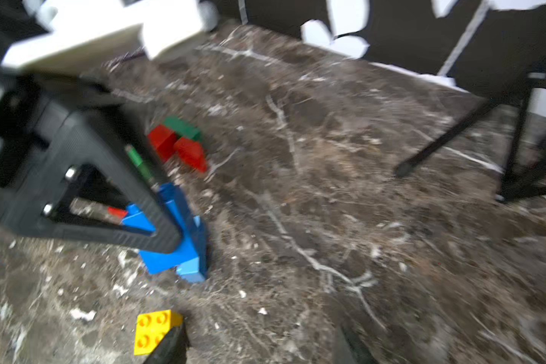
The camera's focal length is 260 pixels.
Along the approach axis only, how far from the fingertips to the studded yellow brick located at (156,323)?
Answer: 10.0cm.
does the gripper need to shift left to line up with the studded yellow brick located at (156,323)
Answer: Yes.
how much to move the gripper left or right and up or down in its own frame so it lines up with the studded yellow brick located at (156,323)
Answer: 9.4cm to the left, 12.3cm down.
